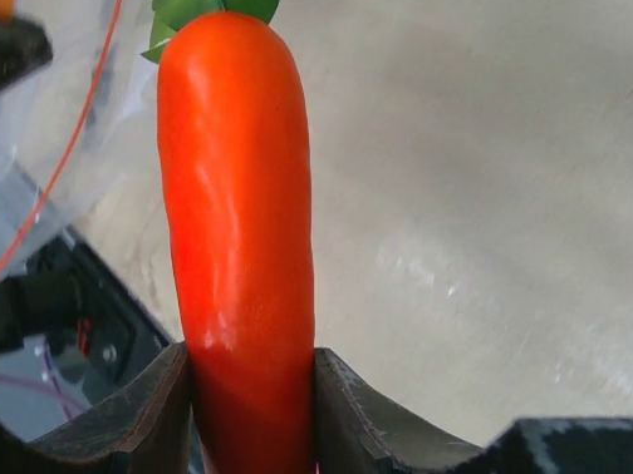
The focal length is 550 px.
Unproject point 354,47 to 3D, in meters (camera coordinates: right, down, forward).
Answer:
(0.022, -0.115, 0.328)

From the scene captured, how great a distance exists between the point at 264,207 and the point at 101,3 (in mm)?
449

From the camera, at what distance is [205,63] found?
0.138m

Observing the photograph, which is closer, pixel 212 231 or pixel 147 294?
pixel 212 231

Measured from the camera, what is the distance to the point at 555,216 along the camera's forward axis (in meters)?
0.271

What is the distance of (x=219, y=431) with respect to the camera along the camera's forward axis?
131 millimetres

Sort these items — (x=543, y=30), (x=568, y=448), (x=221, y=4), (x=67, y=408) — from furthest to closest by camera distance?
(x=67, y=408) > (x=543, y=30) > (x=221, y=4) > (x=568, y=448)

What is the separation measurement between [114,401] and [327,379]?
0.149 ft

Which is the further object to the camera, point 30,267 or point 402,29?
point 30,267

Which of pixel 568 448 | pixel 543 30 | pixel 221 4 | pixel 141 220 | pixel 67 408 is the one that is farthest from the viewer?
pixel 67 408

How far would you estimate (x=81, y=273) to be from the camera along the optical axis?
52.8 centimetres

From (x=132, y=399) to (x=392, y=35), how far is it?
0.894ft

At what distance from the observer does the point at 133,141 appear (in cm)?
47.2

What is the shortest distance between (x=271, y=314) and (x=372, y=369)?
0.740 feet

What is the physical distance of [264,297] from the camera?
0.131 metres

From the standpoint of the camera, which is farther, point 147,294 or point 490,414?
point 147,294

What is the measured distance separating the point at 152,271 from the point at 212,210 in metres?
0.361

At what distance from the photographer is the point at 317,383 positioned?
5.17 inches

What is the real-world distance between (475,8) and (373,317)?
7.15 inches

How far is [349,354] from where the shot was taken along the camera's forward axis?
352mm

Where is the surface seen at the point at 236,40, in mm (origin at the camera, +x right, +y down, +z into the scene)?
(-21, -52, 141)

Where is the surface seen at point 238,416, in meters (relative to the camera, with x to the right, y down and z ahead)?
(-0.019, 0.043, 0.129)

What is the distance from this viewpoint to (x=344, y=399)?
0.332 feet
